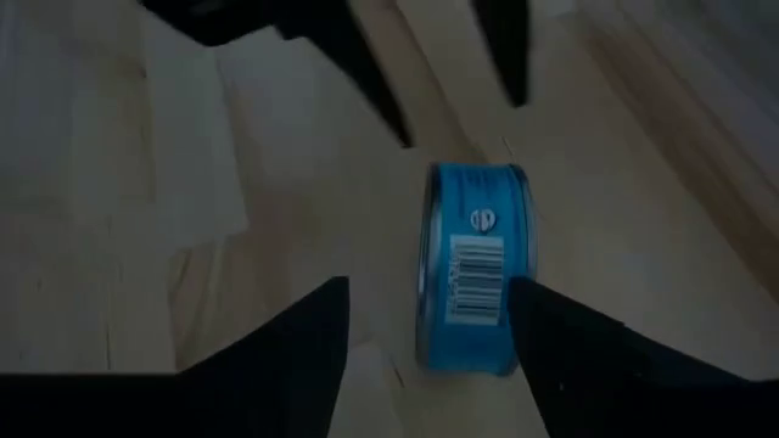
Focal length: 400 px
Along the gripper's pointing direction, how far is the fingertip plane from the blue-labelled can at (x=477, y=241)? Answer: Still 20 mm.
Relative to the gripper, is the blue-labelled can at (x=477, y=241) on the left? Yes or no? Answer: No.
